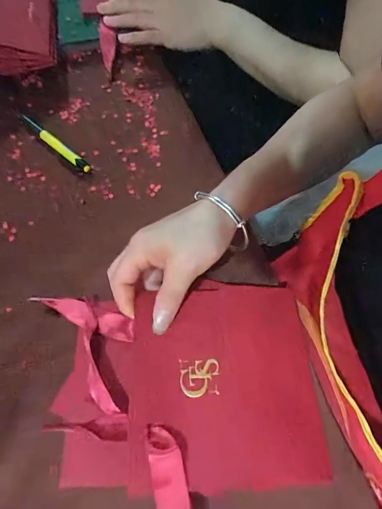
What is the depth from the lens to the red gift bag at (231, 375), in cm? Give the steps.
Edge pixels: (207, 281), (207, 494)
True size across the line of sight ≈ 15.9 cm
Size in the image = 494 - 281 = 213 px
Focal length ≈ 320 px
Depth = focal length · true size / size in the image = 320 · 15.9 / 213 = 23.9 cm
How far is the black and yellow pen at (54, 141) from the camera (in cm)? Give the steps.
Edge pixels: (21, 118), (90, 172)
True size across the line of sight ≈ 9.8 cm
Size in the image = √((90 - 21)² + (172 - 118)²) = 88 px
Depth = focal length · true size / size in the image = 320 · 9.8 / 88 = 35.6 cm
